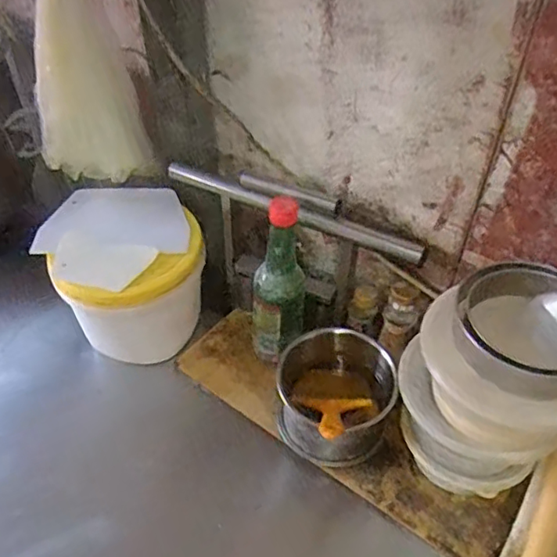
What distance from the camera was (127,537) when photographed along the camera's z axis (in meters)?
0.654

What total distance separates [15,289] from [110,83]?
39.0 cm

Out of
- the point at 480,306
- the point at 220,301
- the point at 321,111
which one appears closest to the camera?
the point at 480,306

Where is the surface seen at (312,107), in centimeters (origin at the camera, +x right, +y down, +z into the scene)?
(3.8, -19.1, 65.2)

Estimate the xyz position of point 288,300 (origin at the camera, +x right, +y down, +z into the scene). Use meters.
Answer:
(0.012, 0.026, 0.717)

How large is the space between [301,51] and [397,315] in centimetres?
32.3

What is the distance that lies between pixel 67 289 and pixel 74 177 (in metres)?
0.182

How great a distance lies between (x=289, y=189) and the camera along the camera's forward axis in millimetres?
683

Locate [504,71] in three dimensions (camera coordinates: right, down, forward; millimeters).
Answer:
(190, -175, 492)

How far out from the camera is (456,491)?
0.633 metres

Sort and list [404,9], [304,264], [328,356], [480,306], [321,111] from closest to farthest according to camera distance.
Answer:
[404,9]
[480,306]
[321,111]
[328,356]
[304,264]

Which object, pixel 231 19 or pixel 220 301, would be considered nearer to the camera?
pixel 231 19

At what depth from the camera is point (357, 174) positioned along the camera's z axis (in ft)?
2.171

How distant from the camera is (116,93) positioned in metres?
0.774

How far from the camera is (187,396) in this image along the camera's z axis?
0.771 m

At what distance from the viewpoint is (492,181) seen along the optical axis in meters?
0.562

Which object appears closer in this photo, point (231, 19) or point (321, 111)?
point (321, 111)

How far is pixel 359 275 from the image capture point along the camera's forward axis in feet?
2.388

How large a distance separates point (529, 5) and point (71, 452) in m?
0.687

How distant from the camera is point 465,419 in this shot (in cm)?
55.1

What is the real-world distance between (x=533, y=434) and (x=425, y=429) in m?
0.108

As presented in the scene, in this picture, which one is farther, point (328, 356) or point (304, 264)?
point (304, 264)

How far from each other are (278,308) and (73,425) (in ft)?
1.028
